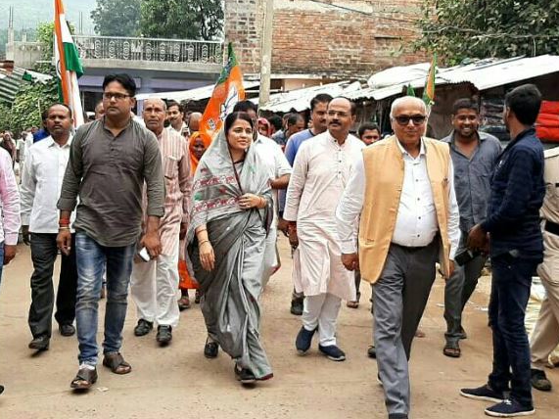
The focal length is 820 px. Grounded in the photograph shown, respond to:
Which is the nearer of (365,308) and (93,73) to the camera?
(365,308)

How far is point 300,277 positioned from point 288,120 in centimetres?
582

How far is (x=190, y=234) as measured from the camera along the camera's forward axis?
18.3ft

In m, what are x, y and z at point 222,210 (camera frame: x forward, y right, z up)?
(5.49, -0.38, -0.01)

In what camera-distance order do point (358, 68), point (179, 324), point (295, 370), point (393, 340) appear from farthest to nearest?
point (358, 68) → point (179, 324) → point (295, 370) → point (393, 340)

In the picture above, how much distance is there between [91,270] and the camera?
17.3 ft

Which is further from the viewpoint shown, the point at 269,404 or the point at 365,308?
the point at 365,308

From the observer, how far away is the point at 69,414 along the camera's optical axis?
15.4 feet

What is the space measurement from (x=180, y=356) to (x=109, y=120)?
184 cm

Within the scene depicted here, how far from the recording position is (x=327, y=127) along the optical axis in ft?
21.5

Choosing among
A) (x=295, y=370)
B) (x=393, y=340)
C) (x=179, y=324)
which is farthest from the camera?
(x=179, y=324)

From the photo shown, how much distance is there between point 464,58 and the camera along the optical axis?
16.5 meters

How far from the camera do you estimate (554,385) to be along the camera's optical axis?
568 cm

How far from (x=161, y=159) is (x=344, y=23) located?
21.2 metres

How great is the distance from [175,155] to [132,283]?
1.10m

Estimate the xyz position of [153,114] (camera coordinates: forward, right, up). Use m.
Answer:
(6.68, -1.03, 0.78)

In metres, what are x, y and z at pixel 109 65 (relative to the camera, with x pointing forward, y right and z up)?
(27.97, -5.85, 4.96)

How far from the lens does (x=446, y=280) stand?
5958 millimetres

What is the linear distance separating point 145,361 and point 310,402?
1.42m

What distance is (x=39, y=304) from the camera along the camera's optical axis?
6166 millimetres

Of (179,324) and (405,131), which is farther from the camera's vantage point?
(179,324)

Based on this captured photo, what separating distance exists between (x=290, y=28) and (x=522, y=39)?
37.1ft

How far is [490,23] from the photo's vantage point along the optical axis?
1584 centimetres
